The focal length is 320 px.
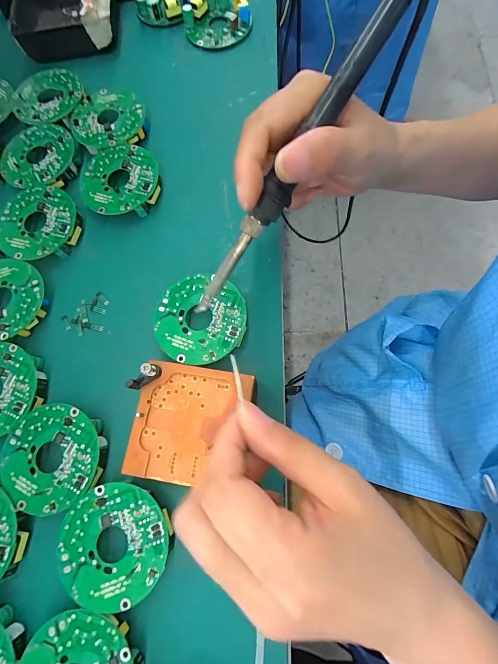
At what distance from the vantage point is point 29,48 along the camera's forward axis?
0.304 m

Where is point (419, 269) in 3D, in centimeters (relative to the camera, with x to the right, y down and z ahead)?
(54.5, -20.0, 101.5)

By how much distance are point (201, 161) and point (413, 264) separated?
0.932 meters

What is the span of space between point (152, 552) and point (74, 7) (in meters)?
0.503

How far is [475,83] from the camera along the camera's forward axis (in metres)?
1.242

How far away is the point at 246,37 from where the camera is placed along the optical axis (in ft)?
1.009

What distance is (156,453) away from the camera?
7.70 inches

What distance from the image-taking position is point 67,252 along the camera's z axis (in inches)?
10.05

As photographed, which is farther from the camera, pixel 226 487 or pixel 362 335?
pixel 362 335

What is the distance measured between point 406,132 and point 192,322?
183 millimetres

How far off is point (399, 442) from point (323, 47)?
90.6 centimetres

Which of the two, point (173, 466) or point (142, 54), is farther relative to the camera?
point (142, 54)

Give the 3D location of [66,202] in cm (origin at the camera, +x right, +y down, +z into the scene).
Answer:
(-14.6, -10.3, 25.3)

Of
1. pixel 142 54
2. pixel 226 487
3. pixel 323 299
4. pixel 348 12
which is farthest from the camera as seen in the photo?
pixel 323 299

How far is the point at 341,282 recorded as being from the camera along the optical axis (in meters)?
1.023

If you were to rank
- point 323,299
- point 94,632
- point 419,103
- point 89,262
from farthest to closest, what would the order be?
point 419,103, point 323,299, point 89,262, point 94,632

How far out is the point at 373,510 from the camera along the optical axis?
5.11 inches

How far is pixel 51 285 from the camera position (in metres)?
0.249

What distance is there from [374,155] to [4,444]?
28.5cm

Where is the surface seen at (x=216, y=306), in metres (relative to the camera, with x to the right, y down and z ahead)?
(-0.023, -0.018, 0.222)

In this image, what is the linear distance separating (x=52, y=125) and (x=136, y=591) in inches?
14.10

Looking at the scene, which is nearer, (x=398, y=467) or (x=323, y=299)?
(x=398, y=467)

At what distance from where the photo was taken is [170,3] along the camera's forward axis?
0.308 metres
